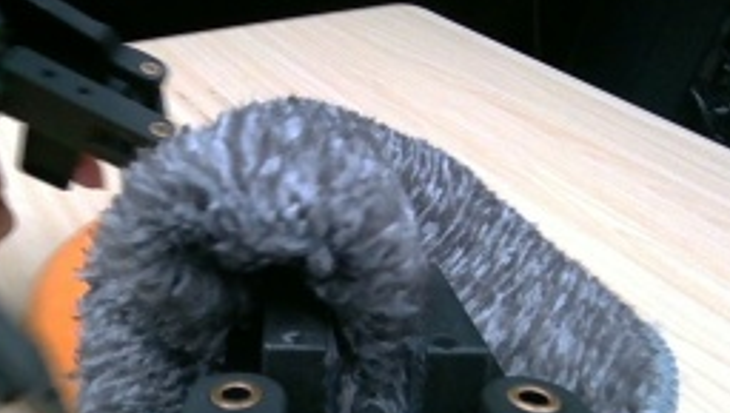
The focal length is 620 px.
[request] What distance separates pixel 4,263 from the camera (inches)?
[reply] 11.5 inches
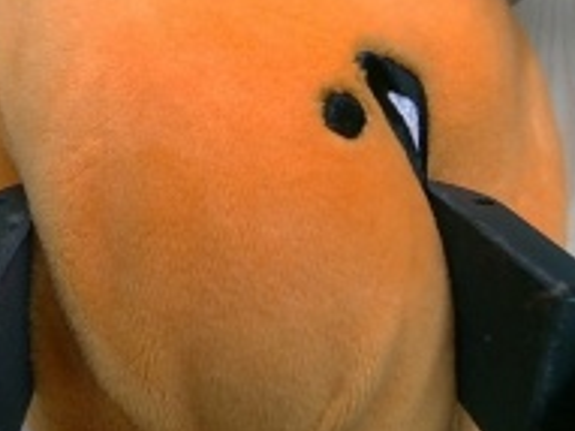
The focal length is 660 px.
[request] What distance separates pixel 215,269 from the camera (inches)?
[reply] 2.8 inches
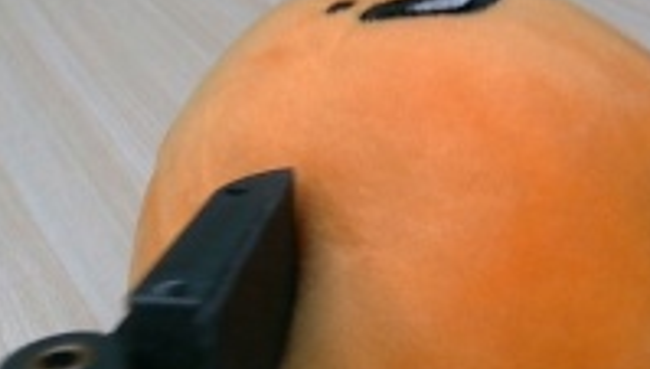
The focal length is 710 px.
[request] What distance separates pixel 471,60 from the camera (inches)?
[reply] 3.8 inches
